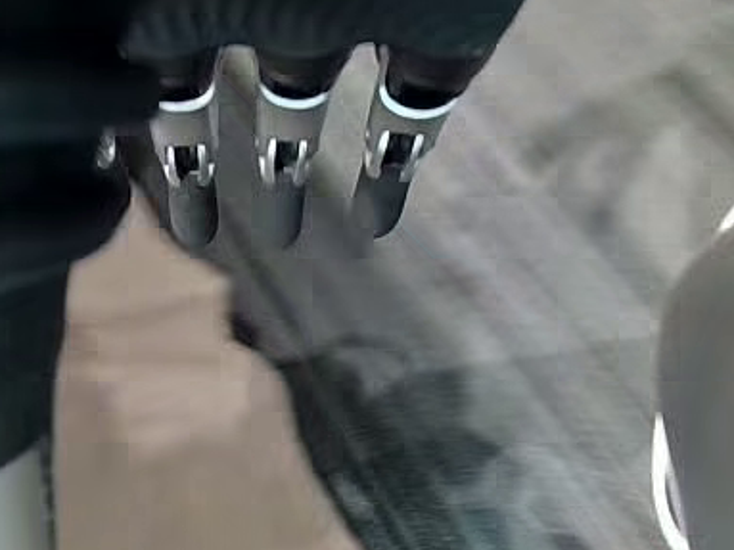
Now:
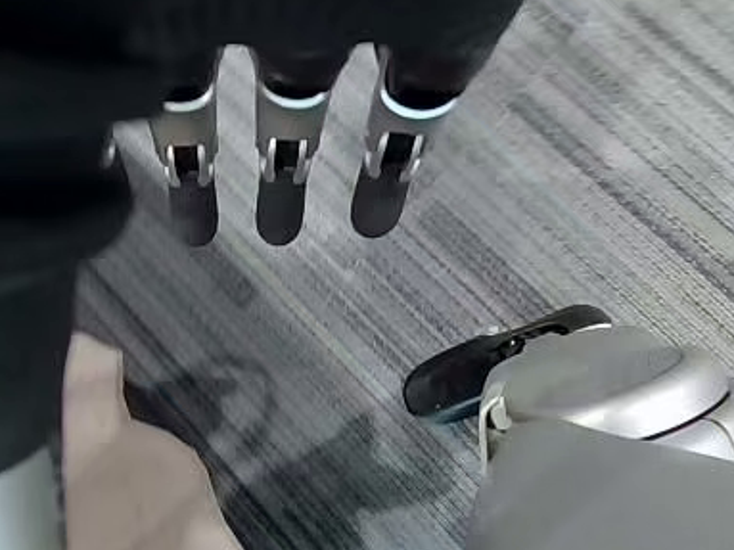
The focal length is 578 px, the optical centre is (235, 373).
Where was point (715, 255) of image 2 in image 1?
out of view
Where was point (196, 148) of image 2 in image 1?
on the gripper
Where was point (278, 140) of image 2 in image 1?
on the gripper
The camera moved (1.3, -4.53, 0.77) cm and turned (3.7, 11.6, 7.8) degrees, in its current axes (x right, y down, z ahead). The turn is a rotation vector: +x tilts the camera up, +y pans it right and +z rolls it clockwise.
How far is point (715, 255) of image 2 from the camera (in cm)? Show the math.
Same point in image 1: out of view, so can't triangulate
Estimated depth: about 57.2 cm
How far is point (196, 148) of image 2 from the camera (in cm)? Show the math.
Same point in image 1: it moves with the camera, so can't triangulate
Estimated depth: about 15.4 cm
